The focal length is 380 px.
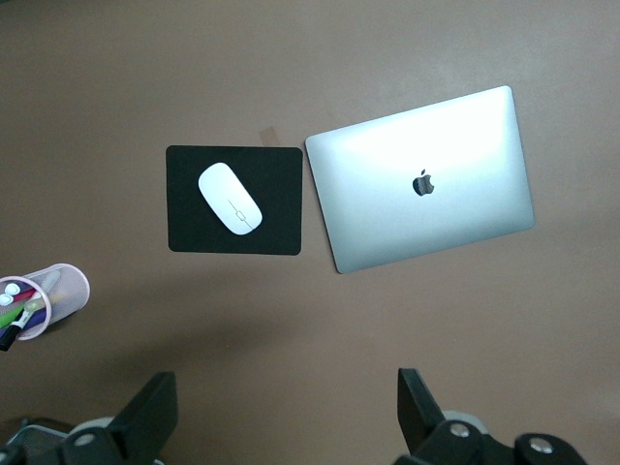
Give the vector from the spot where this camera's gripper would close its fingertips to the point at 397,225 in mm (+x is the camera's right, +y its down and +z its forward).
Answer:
(136, -79, 394)

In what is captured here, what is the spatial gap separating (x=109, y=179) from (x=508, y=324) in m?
0.654

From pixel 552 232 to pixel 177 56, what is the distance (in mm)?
612

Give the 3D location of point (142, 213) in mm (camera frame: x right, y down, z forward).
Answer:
(-262, -36, 576)

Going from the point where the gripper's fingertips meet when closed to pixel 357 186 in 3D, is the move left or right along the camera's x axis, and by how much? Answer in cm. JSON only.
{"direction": "right", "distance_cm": 7.6}

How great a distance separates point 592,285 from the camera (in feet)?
1.865

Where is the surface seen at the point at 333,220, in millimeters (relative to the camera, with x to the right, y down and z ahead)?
(31, -24, 561)

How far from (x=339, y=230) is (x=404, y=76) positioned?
0.240m

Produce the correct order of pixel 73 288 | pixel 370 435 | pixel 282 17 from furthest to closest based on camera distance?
pixel 370 435
pixel 73 288
pixel 282 17

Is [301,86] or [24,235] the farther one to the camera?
[24,235]

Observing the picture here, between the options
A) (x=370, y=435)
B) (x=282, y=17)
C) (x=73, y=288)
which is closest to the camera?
(x=282, y=17)

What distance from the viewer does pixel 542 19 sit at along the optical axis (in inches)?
20.42

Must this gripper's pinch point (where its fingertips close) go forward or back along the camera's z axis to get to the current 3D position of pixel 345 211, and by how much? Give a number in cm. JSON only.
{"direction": "forward", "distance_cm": 39.4}

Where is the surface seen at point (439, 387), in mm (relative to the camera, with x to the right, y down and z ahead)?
(203, 241, 600)

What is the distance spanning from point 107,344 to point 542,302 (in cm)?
69.6

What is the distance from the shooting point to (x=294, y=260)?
1.897 ft

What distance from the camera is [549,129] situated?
1.766 feet

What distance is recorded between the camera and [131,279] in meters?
0.592

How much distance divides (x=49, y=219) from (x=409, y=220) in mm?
555

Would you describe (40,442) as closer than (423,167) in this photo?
No

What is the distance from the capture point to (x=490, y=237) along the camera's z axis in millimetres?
559

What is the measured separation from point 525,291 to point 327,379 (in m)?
0.338

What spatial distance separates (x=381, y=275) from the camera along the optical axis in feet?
1.894

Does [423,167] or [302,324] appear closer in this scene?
[423,167]

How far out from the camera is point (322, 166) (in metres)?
0.550

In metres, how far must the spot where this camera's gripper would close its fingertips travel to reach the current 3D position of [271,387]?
0.485

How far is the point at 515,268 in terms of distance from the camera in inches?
22.39
